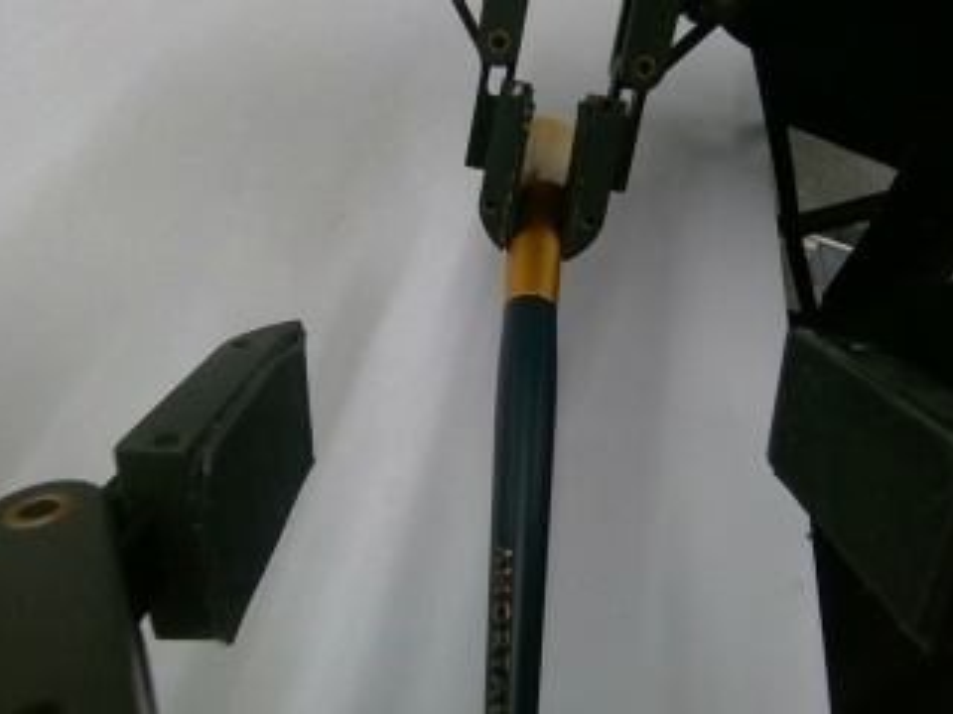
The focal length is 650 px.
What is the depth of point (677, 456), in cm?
23.9
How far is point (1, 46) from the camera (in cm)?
27.7
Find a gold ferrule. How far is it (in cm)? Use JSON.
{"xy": [540, 212], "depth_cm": 16.5}
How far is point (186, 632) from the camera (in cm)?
7.4
